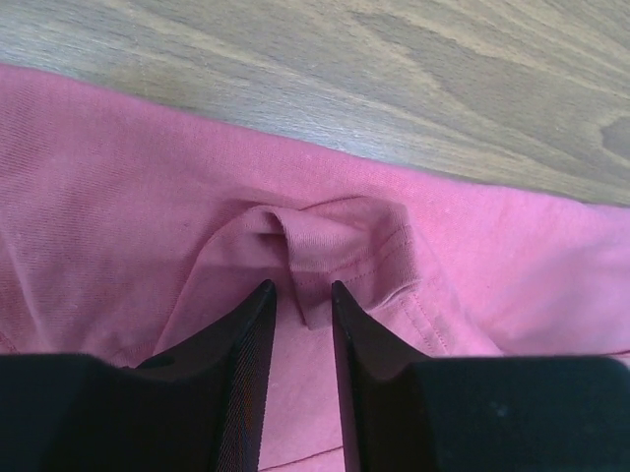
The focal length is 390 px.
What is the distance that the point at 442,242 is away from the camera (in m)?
0.184

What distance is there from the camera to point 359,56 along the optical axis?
0.496ft

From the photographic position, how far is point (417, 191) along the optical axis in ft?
0.543

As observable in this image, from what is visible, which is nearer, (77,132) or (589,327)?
(77,132)

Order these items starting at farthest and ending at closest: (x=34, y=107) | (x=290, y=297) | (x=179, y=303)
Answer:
(x=290, y=297), (x=179, y=303), (x=34, y=107)

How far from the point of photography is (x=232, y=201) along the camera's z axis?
5.24 inches

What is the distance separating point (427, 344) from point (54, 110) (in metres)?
0.166

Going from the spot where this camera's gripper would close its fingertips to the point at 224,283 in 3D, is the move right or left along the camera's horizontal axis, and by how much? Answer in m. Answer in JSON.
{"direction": "left", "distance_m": 0.026}

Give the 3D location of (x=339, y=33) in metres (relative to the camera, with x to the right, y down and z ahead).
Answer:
(0.008, -0.079, 0.145)

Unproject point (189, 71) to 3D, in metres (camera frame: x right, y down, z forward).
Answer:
(-0.042, -0.055, 0.125)

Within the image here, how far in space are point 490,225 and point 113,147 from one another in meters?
0.172

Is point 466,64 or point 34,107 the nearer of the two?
point 34,107

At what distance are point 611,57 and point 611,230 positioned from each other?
10.8 cm

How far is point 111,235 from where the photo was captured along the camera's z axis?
4.59 inches

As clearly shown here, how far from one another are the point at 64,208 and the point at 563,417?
121 mm

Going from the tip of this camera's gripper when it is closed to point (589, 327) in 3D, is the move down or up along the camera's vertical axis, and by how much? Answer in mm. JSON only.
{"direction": "down", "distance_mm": 44}

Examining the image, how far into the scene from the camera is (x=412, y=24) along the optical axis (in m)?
0.159

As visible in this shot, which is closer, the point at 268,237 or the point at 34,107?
the point at 34,107

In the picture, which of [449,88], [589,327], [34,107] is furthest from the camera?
[589,327]

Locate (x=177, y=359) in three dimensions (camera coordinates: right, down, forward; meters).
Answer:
(-0.028, 0.023, 0.075)

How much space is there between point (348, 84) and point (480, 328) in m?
0.146

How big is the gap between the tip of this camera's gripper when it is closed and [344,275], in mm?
17

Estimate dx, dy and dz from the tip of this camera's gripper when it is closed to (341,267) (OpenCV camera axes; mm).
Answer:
(15, -8, 0)

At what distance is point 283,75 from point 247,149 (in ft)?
0.109

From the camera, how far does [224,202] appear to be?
132 mm

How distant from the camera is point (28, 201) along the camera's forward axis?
0.331 feet

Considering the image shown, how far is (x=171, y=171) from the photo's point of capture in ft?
0.397
